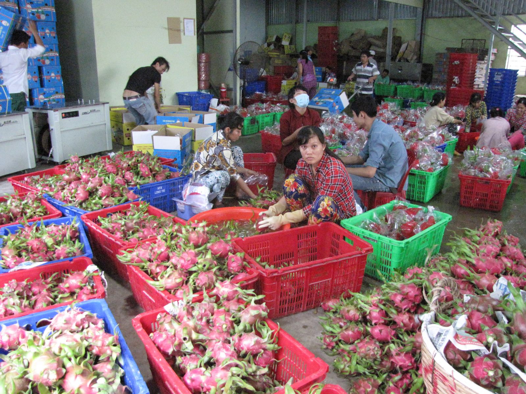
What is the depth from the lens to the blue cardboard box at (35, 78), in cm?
660.5
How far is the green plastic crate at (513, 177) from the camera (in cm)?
488.7
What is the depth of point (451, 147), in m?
6.137
